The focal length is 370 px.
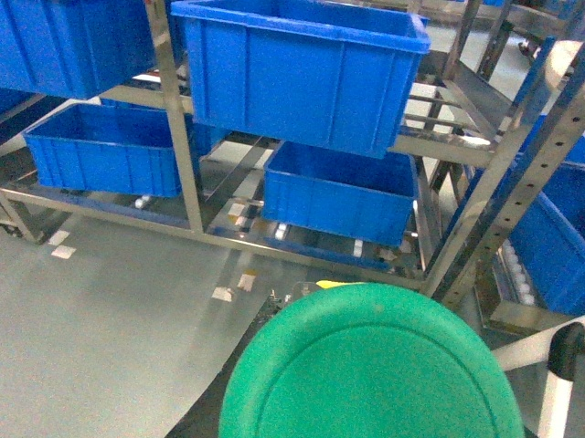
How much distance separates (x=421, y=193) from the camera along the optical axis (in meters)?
1.323

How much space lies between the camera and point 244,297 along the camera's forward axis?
4.001 feet

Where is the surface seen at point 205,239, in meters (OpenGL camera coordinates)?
(-0.272, -0.041, -1.056)

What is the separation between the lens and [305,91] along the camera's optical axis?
0.533 meters

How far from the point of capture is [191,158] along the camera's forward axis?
86.9 centimetres

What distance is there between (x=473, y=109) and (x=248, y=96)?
0.686m

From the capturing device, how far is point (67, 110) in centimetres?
120.5

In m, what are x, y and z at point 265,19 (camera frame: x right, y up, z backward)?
(-0.044, 0.268, -0.472)

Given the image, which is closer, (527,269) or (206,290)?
(527,269)

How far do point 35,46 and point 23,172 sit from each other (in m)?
0.795

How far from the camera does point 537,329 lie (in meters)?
0.878

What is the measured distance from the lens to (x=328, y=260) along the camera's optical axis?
1.017m

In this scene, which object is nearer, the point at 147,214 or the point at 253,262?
the point at 147,214

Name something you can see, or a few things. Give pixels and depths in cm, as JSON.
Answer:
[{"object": "green button", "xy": [370, 365], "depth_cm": 8.4}]

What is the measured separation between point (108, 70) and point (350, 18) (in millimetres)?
561

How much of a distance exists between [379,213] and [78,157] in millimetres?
884

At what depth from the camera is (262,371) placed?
84 mm

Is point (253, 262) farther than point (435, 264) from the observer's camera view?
Yes
